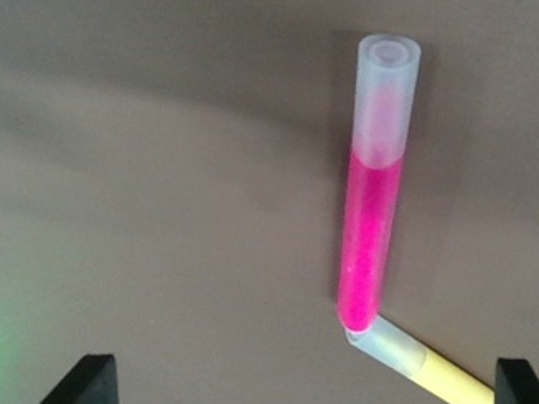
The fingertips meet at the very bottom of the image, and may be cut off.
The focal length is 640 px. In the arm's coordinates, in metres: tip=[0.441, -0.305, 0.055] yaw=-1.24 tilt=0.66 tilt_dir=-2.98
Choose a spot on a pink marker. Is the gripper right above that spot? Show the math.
Pink marker: at (373, 230)
Going straight down, the gripper lands at: (336, 212)
Error right in the image ≈ 0.013 m
Error up in the image ≈ 0.001 m
Image right, in the arm's axes = (cos(yaw), sin(yaw)) = (cos(-1.24), sin(-1.24)) = (0.325, -0.946)
Image up, in the arm's axes = (-sin(yaw), cos(yaw)) = (0.946, 0.325)
Move = error right · image right + error up · image up = 0.013 · (0.325, -0.946) + 0.001 · (0.946, 0.325) = (0.005, -0.012) m
New position = tip + move = (0.441, -0.305) + (0.005, -0.012) = (0.446, -0.317) m
Distance to move = √(0.005² + (-0.012)²) = 0.013 m
Lined up (within 0.02 m)? 0.013 < 0.02, so yes
